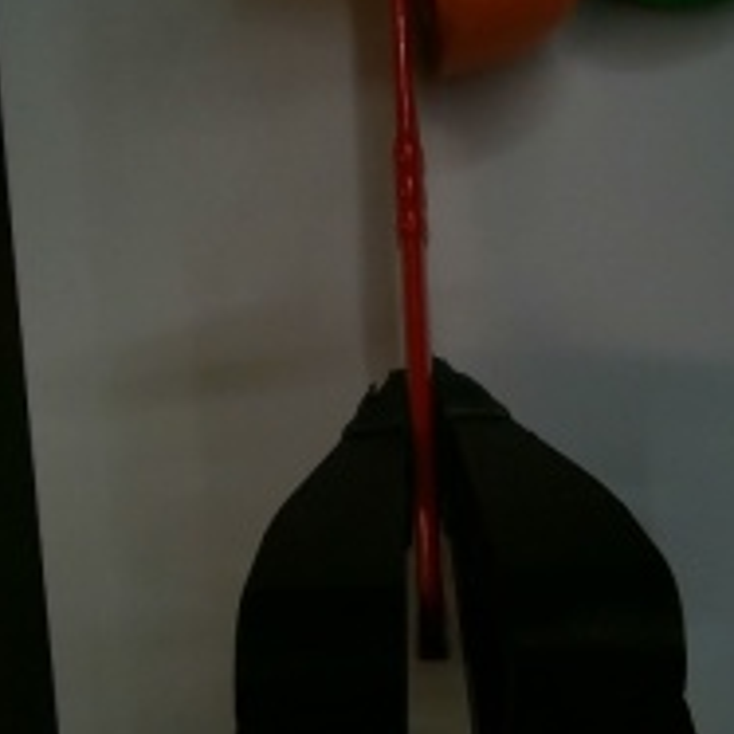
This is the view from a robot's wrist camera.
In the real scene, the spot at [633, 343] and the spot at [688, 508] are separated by 3 centimeters, point to point.
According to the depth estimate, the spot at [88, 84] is 18 centimeters from the camera.
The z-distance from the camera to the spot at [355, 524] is 9 centimeters.
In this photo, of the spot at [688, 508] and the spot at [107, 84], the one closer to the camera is the spot at [688, 508].
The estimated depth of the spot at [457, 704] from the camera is 16 centimeters.
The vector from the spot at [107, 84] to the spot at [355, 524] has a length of 14 centimeters.
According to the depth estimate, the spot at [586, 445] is 15 centimeters from the camera.
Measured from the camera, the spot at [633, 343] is 15 centimeters away.
